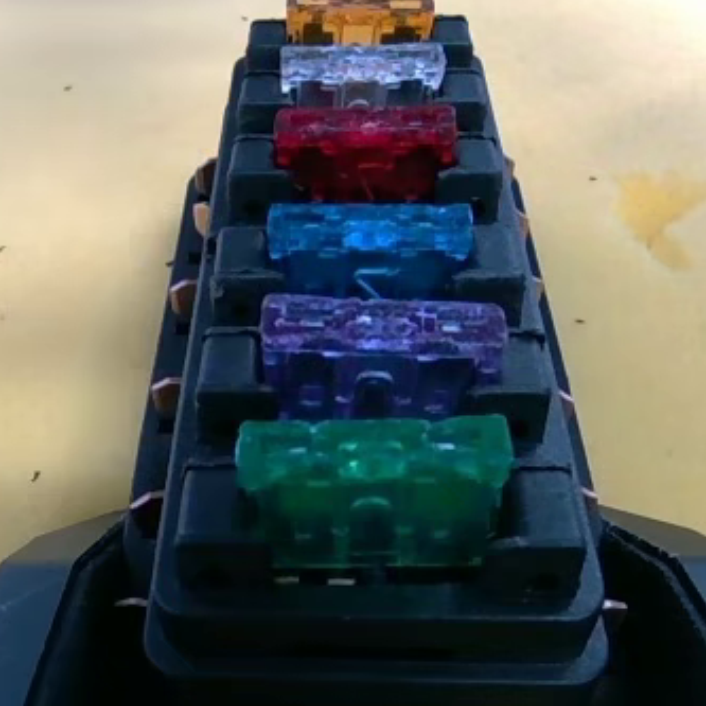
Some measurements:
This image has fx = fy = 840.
| the green fuse at pixel (403, 490) longest dimension | 2.0 cm. |
| gripper opening for the green fuse at pixel (403, 490) | 1.2 cm. |
| nearer to lens (the red fuse at pixel (361, 153) / the green fuse at pixel (403, 490)) | The green fuse. |
